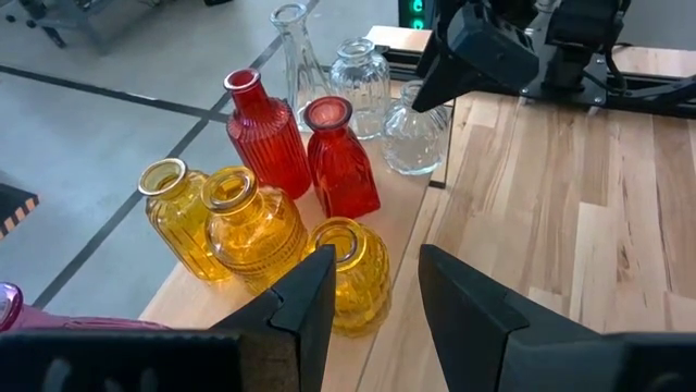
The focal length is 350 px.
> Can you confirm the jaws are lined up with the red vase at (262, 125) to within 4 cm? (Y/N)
N
